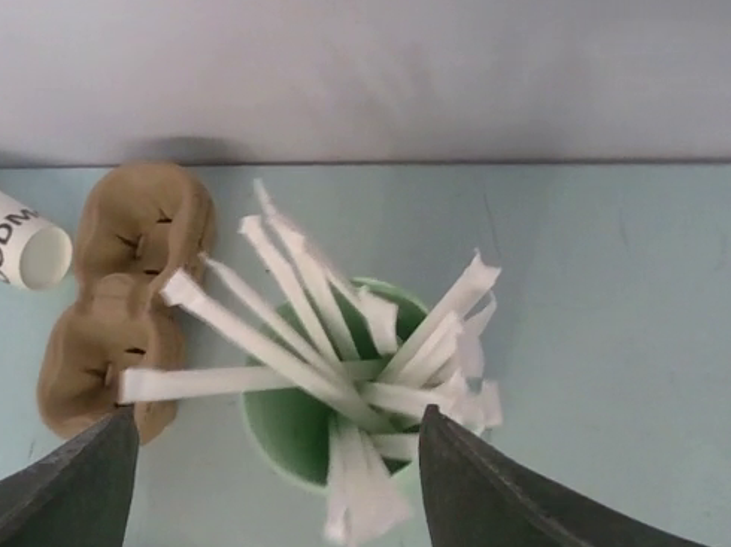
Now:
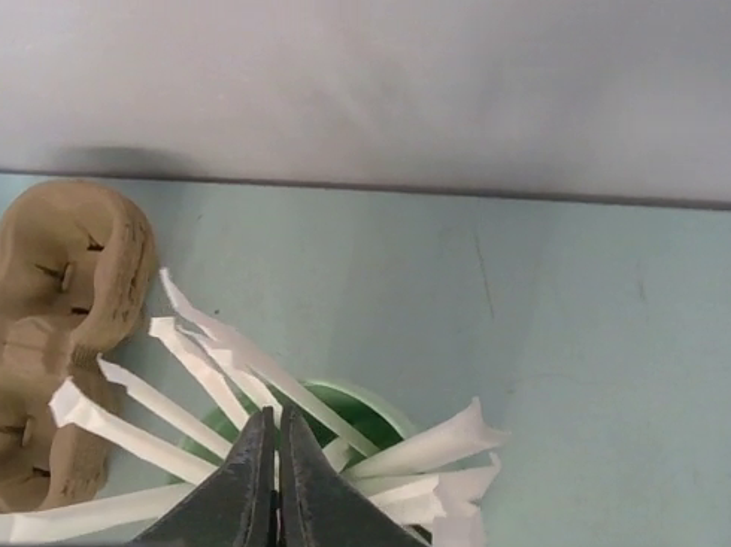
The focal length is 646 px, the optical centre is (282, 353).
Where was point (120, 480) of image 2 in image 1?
[186, 415]
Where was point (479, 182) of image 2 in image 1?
[486, 151]
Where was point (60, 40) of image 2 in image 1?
[148, 43]
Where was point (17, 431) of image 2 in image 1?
[100, 374]
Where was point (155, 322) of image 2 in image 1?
[242, 225]
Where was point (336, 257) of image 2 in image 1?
[367, 220]
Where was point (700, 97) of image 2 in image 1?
[652, 63]
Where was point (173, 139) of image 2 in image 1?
[230, 126]
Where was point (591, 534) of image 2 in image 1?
[587, 432]
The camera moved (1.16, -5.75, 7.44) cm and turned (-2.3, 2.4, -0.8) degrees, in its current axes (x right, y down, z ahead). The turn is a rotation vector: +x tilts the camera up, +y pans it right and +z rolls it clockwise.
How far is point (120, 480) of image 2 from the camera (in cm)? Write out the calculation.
Same point in image 1: (186, 415)
Lens distortion: small
With the camera's turn undone = (186, 415) rotated by (2.3, -2.4, 0.8) degrees = (158, 388)
Disparity in y = 388 - 480 = -92 px
Pixels from centre = 388 - 353 = 35 px
Depth = (focal length × move down - pixels from centre × move ahead) / disparity = (646 × (-5.75) - 35 × 7.44) / (-92) = (-3714.5 - 260.4) / (-92) = -3974.9 / (-92) = 43.2 cm
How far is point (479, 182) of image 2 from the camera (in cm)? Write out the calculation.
Same point in image 1: (486, 151)
Lens distortion: small
With the camera's turn undone = (486, 151) rotated by (2.3, -2.4, 0.8) degrees = (462, 128)
Disparity in y = 128 - 182 = -54 px
Pixels from centre = 128 - 353 = -225 px
Depth = (focal length × move down - pixels from centre × move ahead) / disparity = (646 × (-5.75) - (-225) × 7.44) / (-54) = (-3714.5 - (-1674)) / (-54) = -2040.5 / (-54) = 37.8 cm
